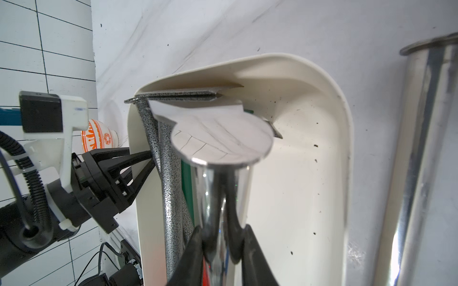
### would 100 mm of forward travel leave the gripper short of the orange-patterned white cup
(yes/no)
yes

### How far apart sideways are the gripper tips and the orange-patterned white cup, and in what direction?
left: 301 mm

